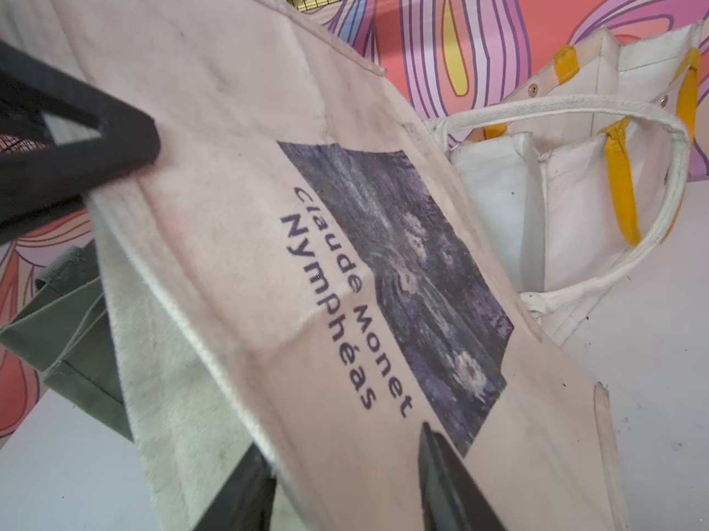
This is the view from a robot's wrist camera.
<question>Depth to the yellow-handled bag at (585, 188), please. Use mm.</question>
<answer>It's roughly 360 mm from the lens.</answer>
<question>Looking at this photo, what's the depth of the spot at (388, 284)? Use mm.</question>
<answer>Roughly 173 mm.</answer>
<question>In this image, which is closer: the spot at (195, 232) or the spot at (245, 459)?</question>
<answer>The closer one is the spot at (245, 459).</answer>
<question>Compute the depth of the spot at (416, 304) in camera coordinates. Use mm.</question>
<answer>184 mm.</answer>
